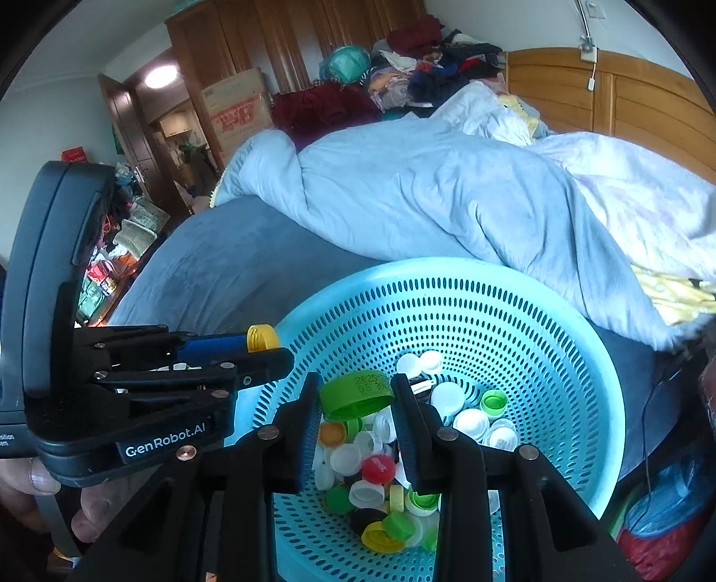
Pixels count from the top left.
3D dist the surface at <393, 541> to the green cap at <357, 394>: 0.193 m
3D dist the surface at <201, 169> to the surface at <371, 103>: 3.033 m
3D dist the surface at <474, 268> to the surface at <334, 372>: 0.214 m
